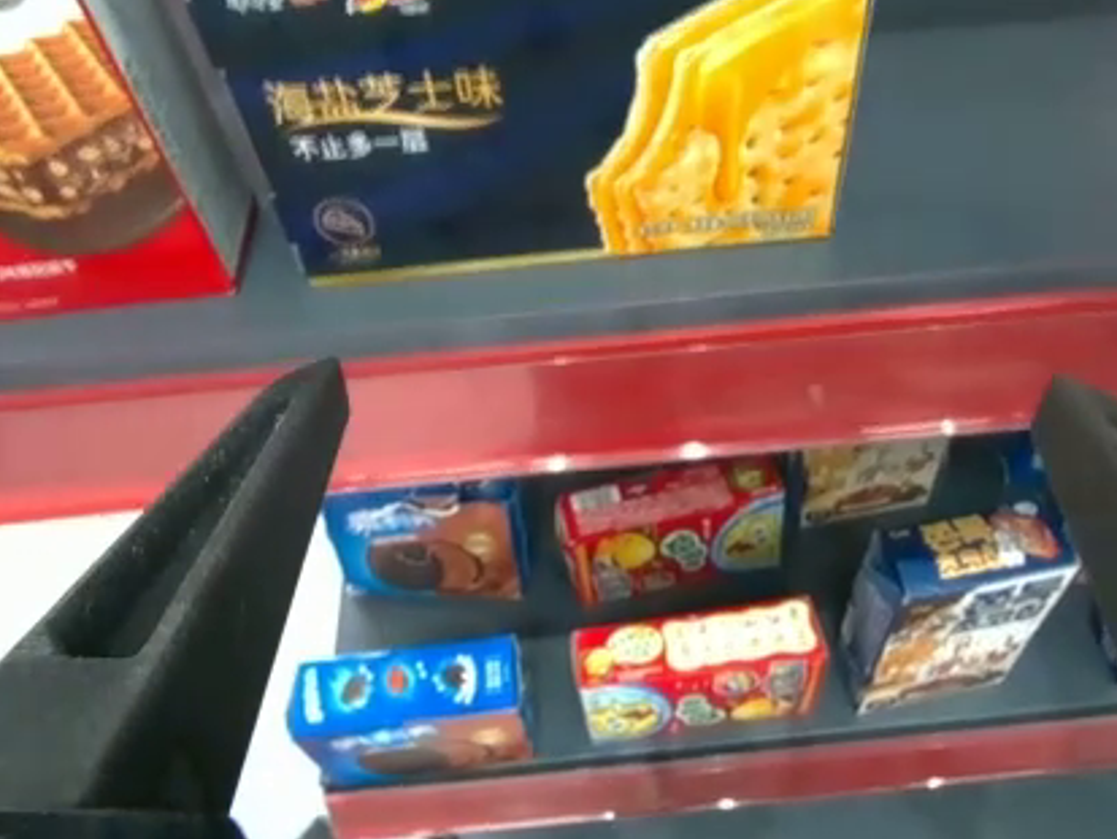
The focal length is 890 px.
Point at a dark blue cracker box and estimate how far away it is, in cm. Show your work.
Position in the image: (485, 128)
Opposite edges: (242, 113), (847, 113)
Apparent size = 847 - 242 = 605 px
Physical size ~ 15.2 cm
Depth = focal length * physical size / apparent size = 890 * 15.2 / 605 = 22.4 cm
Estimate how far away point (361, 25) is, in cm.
20.0
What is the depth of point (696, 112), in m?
0.23
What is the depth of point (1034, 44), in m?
0.34
